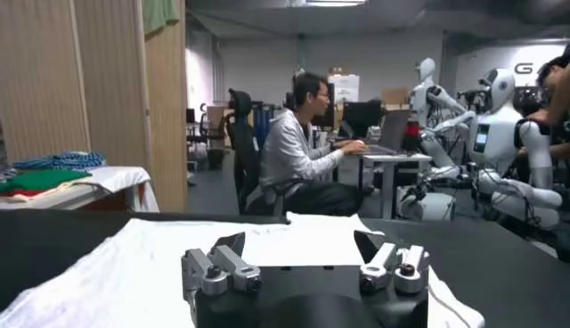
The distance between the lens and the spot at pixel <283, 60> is 18.0 feet.
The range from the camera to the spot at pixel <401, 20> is 16.9 feet.
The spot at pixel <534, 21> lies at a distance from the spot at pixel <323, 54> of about 11.4 feet.
